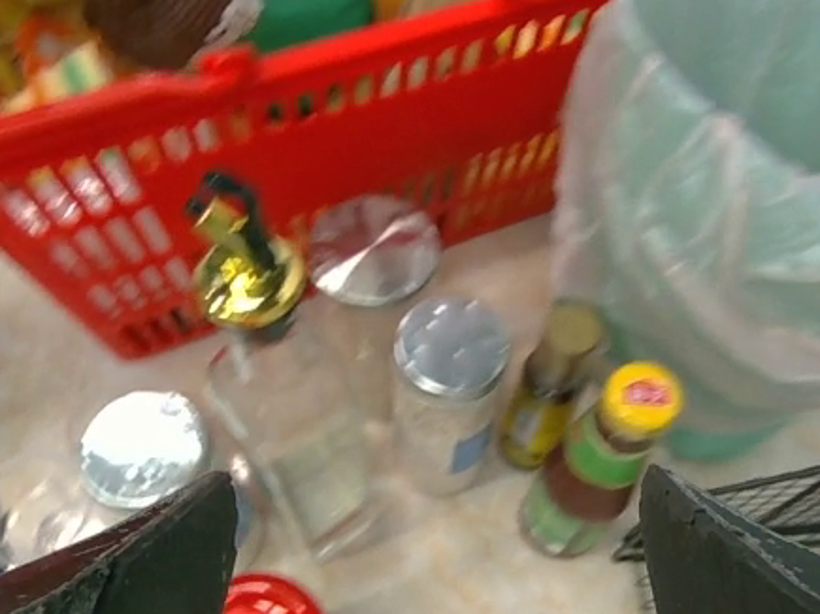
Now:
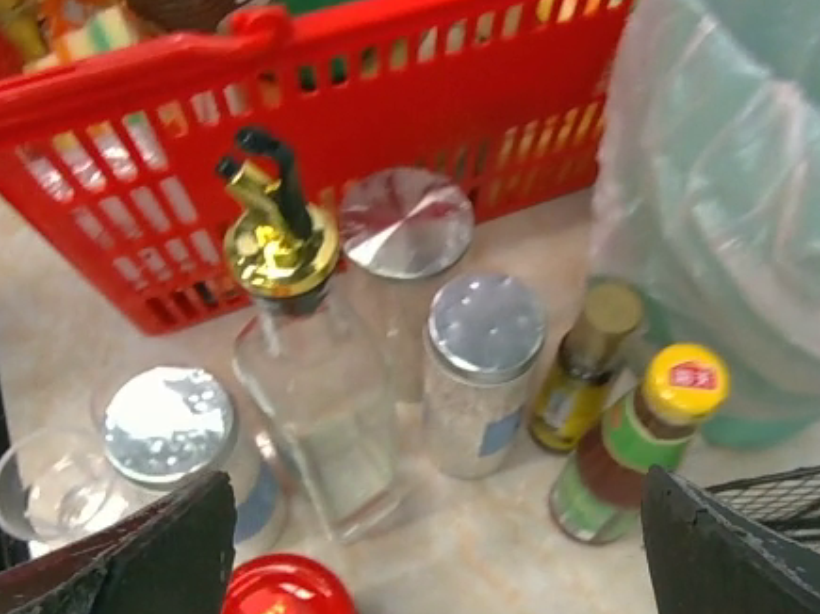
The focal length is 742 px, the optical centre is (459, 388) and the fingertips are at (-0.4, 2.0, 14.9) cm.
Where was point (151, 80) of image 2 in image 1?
[122, 119]
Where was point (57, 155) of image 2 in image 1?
[32, 190]
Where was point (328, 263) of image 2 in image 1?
[294, 293]
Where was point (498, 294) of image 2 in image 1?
[463, 317]
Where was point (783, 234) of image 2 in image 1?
[727, 258]
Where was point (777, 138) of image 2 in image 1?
[717, 169]
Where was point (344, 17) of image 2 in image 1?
[310, 56]
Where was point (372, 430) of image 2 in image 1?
[344, 451]
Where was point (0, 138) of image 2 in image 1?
out of view
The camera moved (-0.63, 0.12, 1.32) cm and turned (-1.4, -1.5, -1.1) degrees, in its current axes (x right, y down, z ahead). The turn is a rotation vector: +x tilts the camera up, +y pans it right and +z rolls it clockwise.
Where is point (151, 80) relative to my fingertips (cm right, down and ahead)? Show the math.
Same point in image 1: (122, 119)
Lens distortion: small, but the parallax is too slight for a reliable depth
Depth ≈ 29.8 cm
Right of the camera ≈ -12.5 cm
Down from the camera ≈ -12.6 cm
Offset = (right, down, depth) - fingertips = (-12.5, -12.6, 29.8) - (-0.4, 2.0, 14.9) = (-12.1, -14.6, 14.9) cm
Is that point where the fingertips would close? no
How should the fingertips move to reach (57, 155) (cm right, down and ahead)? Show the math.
Same point in image 1: (32, 190)
Lens distortion: small, but the parallax is too slight for a reliable depth
Depth ≈ 31.6 cm
Right of the camera ≈ -17.4 cm
Down from the camera ≈ -10.1 cm
Offset = (right, down, depth) - fingertips = (-17.4, -10.1, 31.6) - (-0.4, 2.0, 14.9) = (-17.0, -12.1, 16.7) cm
Is that point where the fingertips would close? no
